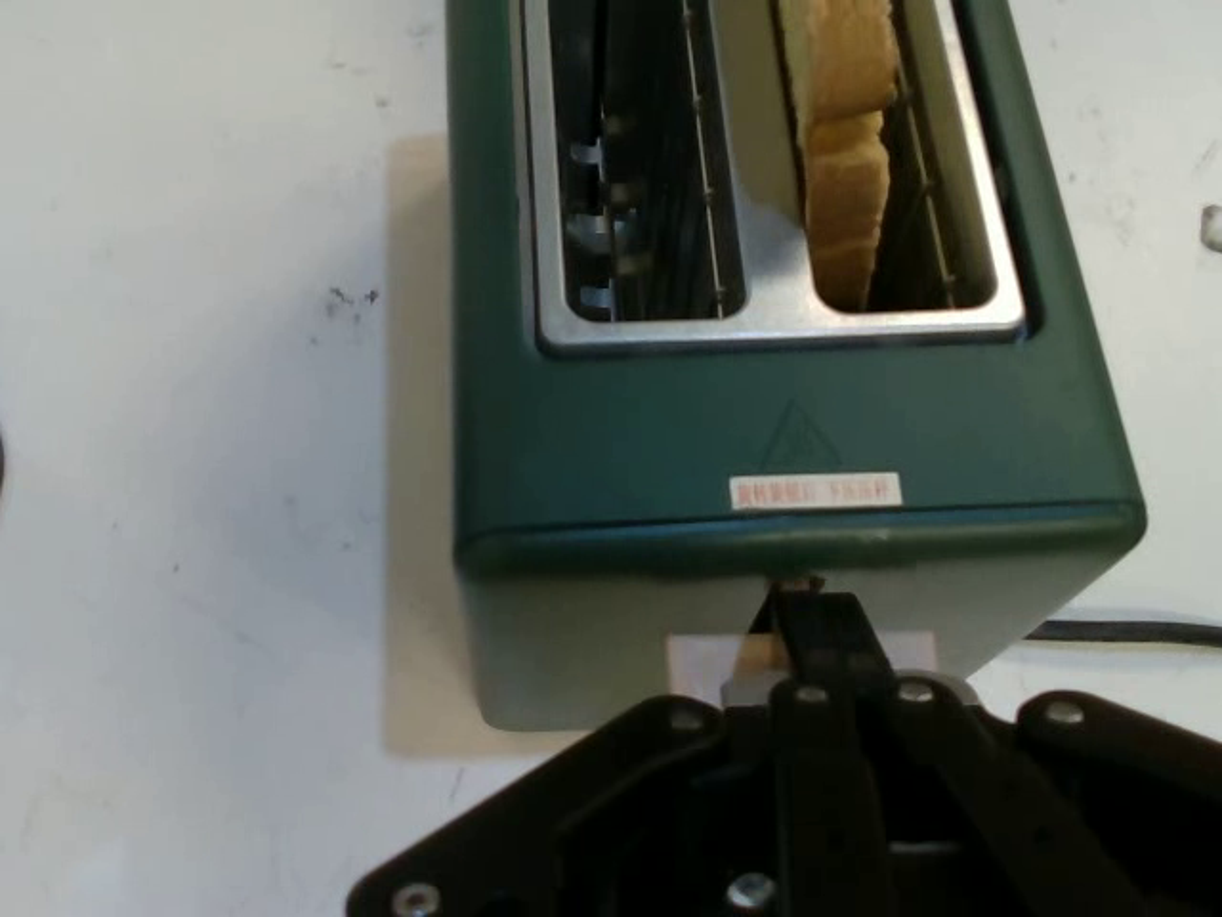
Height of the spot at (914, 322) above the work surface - 6 in.
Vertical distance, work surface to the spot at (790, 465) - 6 in.
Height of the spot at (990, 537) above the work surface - 6 in.
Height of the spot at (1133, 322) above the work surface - 0 in.
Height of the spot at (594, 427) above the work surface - 6 in.
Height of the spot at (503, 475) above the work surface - 6 in.
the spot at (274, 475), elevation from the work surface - 0 in.
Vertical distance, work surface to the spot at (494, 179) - 6 in.
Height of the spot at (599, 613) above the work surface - 5 in.
